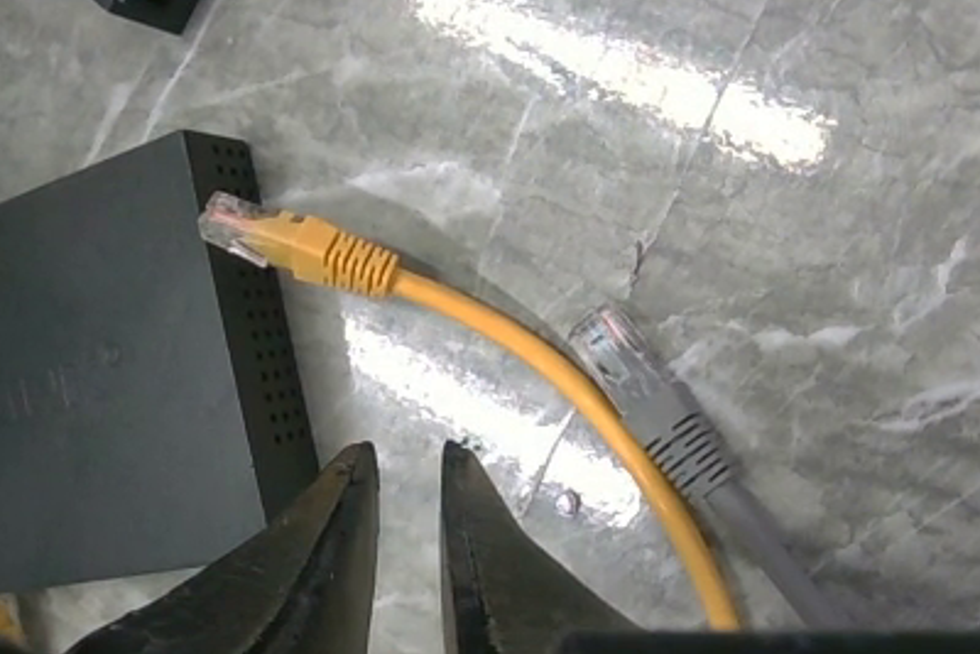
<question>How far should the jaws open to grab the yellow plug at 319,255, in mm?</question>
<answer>That'd be about 13 mm.</answer>
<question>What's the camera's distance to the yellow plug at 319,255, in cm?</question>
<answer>It's roughly 20.4 cm from the lens.</answer>
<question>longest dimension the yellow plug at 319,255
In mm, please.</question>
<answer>Roughly 44 mm.</answer>
